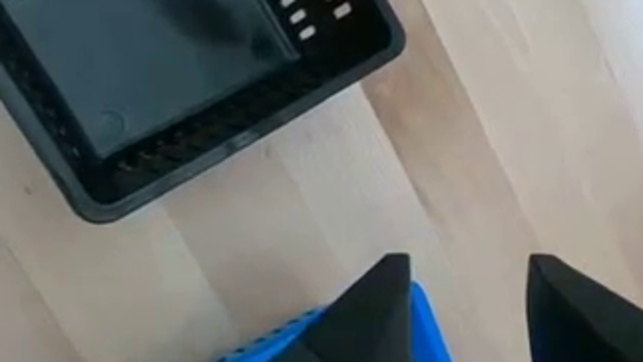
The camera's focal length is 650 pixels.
[INFO] the spot at (26, 253) camera distance: 8.8 inches.
[INFO] the spot at (395, 132) depth value: 10.9 inches.
[INFO] Euclidean distance the spot at (383, 146) to the spot at (82, 46): 4.7 inches.
[INFO] depth to the spot at (38, 297): 8.8 inches.
